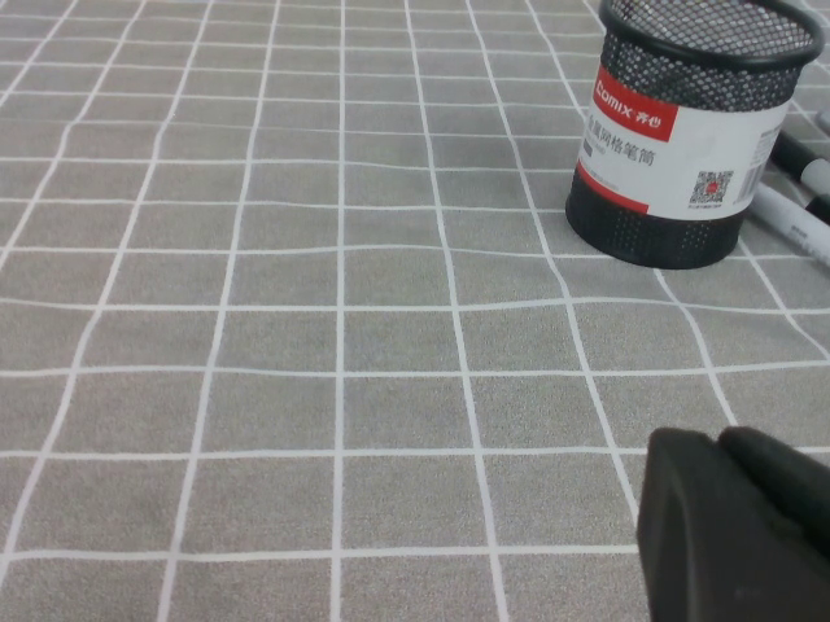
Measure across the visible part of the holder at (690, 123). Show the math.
Physical span ≈ 7.4 cm
Edges: (589, 112), (775, 144)
Apparent span = √((775 - 589)² + (144 - 112)²) = 189 px
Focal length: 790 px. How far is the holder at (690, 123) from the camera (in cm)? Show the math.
Depth = focal length × physical span / apparent span = 790 × 7.4 / 189 = 30.9 cm
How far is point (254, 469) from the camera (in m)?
0.261
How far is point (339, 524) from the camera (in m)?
0.244
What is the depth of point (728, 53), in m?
0.282
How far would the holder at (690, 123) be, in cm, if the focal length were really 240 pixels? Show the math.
Depth = focal length × physical span / apparent span = 240 × 7.4 / 189 = 9.4 cm
